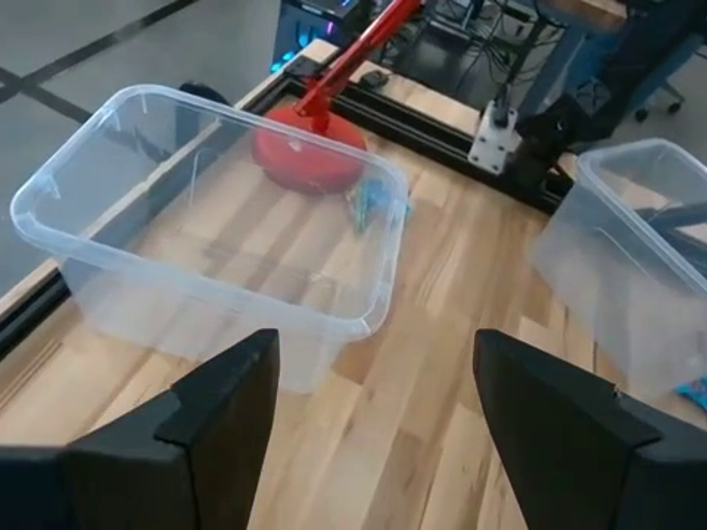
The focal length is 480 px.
1. Depth order question: does the spot at pixel (458,81) come after the spot at pixel (3,348) going away from the camera? (Y/N)
Y
2. Depth estimate for the spot at pixel (136,80), please. (Unit: m) A rough figure will do.
2.1 m
3. Where along the depth axis is the spot at pixel (158,44), counting from the camera? (Unit: m) A rough figure will do.
2.3 m
4. Is the camera closer to the spot at pixel (164,405) than to the spot at pixel (133,402)? (Y/N)
Y
5. What is the distance between the spot at pixel (133,402) and the spot at pixel (458,81), measured point to point? (Unit: m) A rough figure will do.
2.4 m
